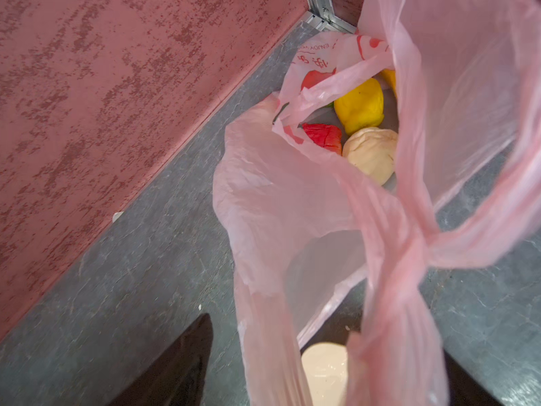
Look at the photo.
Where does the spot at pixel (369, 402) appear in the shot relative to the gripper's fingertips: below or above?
The spot at pixel (369, 402) appears below the gripper's fingertips in the shot.

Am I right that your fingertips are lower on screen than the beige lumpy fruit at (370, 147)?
Yes.

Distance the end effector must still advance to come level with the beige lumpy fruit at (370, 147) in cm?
The beige lumpy fruit at (370, 147): 20.2 centimetres.

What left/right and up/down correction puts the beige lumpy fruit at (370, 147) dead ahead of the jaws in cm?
Go 8.6 centimetres right and 1.6 centimetres up.

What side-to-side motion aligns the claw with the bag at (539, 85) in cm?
5.6 centimetres right or so.

